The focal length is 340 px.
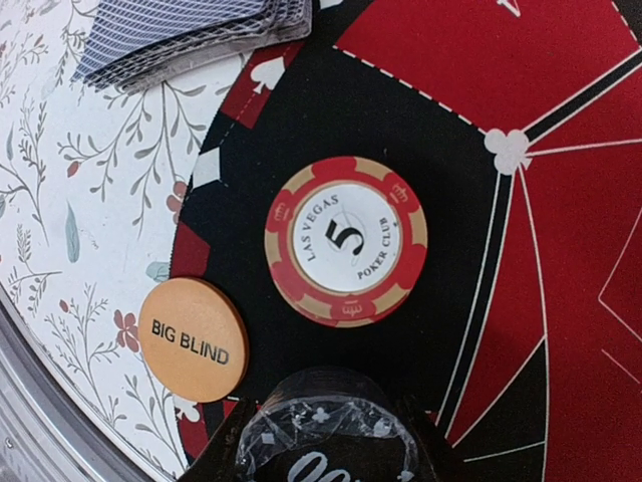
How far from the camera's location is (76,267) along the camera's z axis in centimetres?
13.6

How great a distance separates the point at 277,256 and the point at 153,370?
8.1 cm

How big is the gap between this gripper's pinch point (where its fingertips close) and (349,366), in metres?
0.019

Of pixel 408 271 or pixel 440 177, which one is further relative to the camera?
pixel 440 177

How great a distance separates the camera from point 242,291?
11.4 centimetres

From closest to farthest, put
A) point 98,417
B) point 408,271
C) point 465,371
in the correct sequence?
point 408,271, point 465,371, point 98,417

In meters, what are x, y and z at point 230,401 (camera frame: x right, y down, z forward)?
(-0.034, 0.061, 0.115)

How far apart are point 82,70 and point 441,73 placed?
0.132 meters

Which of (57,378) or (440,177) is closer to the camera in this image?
(440,177)

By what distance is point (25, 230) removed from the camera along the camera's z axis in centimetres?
14.8

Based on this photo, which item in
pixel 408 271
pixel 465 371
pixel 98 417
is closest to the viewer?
pixel 408 271

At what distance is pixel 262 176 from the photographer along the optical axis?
114 mm

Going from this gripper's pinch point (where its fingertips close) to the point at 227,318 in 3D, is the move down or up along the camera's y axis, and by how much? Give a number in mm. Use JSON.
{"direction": "up", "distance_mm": 25}

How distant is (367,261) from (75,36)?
21.6 cm

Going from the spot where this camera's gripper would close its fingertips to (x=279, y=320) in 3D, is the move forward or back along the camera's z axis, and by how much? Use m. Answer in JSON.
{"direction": "forward", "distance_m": 0.018}

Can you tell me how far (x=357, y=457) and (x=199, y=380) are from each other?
7.5 centimetres

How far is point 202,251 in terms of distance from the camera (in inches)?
4.65

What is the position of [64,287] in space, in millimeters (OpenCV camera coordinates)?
(-131, 25, 138)

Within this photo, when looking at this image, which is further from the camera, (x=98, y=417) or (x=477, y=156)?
(x=98, y=417)

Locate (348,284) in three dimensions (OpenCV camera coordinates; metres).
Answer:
(0.006, 0.011, 0.080)

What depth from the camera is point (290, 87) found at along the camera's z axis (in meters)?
0.113

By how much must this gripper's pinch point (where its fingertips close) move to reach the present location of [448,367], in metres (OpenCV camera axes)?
(0.039, -0.011, 0.007)

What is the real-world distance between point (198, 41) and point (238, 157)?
0.141 feet

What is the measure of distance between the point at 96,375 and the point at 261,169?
5.07 inches

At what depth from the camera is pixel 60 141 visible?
0.464ft

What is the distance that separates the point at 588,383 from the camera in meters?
0.089

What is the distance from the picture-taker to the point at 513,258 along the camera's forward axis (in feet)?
0.317
